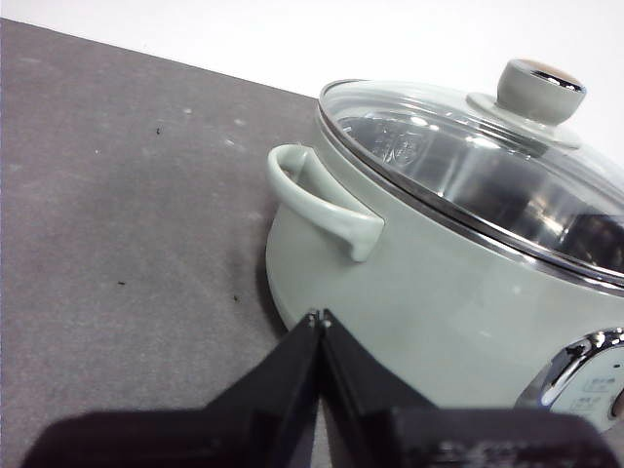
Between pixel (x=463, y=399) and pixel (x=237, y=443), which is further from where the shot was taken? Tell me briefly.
The more distant is pixel (x=463, y=399).
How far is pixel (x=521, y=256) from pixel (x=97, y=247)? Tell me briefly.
Around 258 millimeters, point to point.
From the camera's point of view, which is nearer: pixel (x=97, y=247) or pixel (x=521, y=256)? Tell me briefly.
It's pixel (x=521, y=256).
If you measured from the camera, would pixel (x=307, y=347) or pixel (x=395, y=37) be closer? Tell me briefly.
Closer: pixel (x=307, y=347)
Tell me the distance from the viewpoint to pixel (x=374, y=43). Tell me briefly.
About 748 millimeters.
